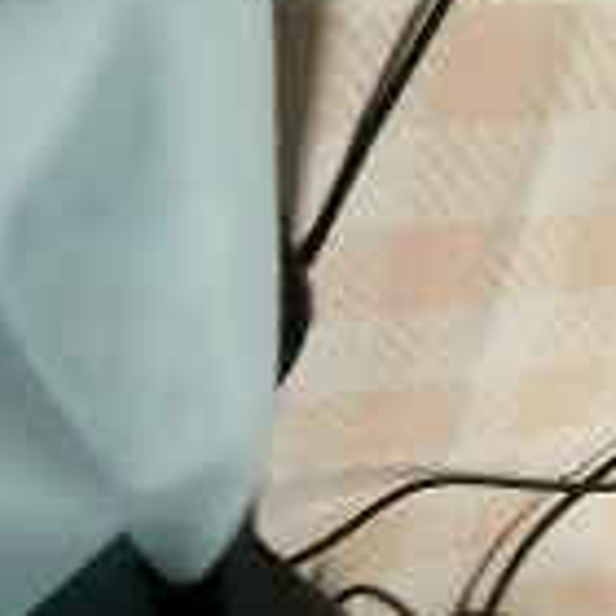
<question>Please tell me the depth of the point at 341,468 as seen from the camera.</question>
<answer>16.5 inches.</answer>
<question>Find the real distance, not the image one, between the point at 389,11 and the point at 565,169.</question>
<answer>4.0 inches.</answer>
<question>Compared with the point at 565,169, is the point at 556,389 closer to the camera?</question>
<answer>No.</answer>
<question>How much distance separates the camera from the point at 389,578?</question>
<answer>18.7 inches.</answer>
